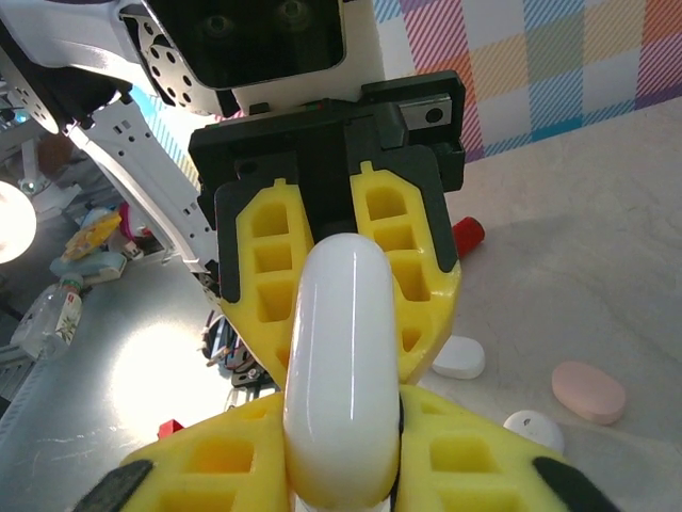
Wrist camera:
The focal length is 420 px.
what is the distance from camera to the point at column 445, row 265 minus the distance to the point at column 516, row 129 -640 millimeters
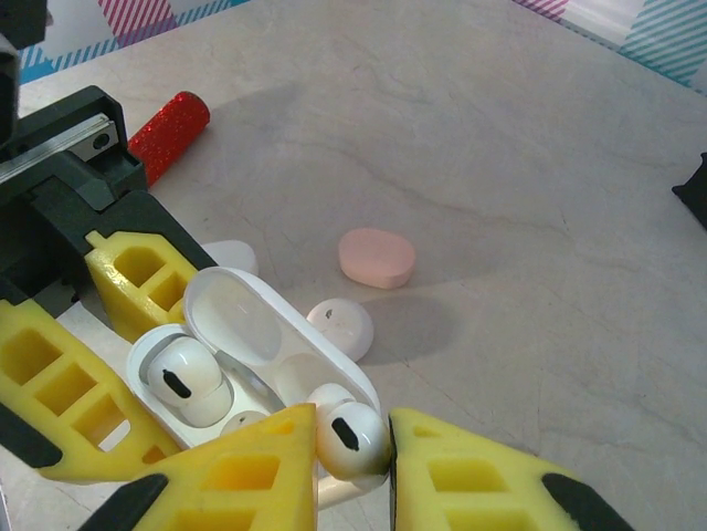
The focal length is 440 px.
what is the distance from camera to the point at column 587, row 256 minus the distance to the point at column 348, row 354 57 millimeters
